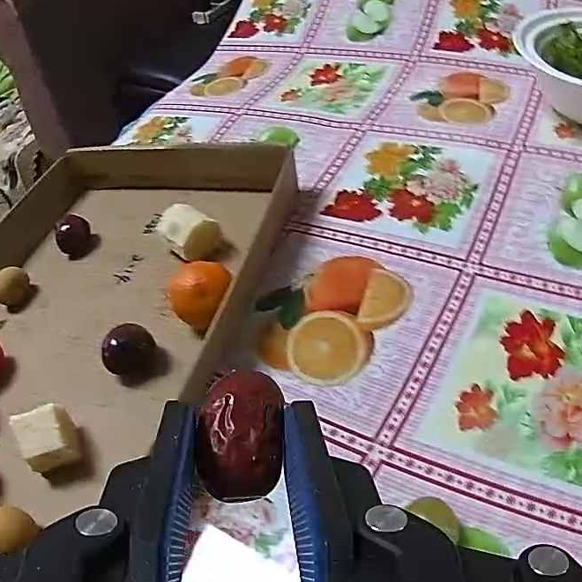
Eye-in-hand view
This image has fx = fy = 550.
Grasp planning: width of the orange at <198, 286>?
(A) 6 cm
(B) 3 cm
B
